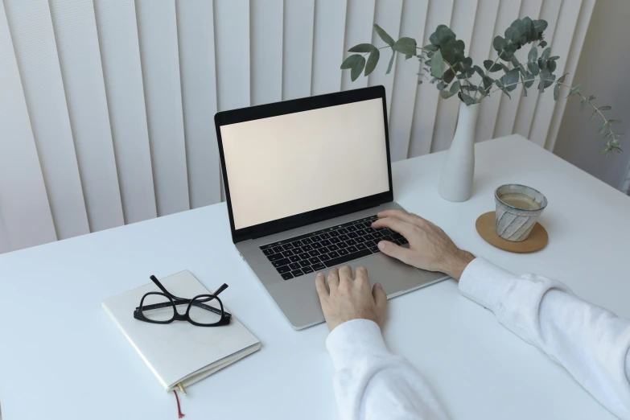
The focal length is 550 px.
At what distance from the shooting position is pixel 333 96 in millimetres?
1058

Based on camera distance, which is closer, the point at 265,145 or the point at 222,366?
the point at 222,366

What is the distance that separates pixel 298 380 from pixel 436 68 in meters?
0.60

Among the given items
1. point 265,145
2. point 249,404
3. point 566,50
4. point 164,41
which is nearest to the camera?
point 249,404

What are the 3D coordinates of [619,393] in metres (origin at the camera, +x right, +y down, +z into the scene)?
(0.41, 0.25, 0.74)

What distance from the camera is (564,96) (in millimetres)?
1890

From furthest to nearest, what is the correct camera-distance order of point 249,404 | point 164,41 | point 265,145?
point 164,41 → point 265,145 → point 249,404

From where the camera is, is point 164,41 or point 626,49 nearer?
point 164,41

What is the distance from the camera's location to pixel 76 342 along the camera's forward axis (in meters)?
0.81

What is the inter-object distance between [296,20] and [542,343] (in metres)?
0.92

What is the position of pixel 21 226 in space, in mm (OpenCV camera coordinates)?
(-670, 38, 1247)

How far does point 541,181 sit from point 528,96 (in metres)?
0.61

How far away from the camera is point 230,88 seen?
52.7 inches

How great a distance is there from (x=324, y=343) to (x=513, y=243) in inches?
18.3

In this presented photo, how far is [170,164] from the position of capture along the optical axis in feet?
4.50

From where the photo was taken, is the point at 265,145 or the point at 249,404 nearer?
the point at 249,404

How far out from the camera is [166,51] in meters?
1.22

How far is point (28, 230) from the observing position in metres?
1.26

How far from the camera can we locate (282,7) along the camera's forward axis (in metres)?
1.28

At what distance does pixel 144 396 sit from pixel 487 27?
1.38 meters

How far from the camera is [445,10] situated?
1.50 meters

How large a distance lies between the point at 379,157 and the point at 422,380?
1.74ft

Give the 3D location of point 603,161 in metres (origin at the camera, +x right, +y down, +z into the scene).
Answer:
(1.13, -0.19, 2.14)
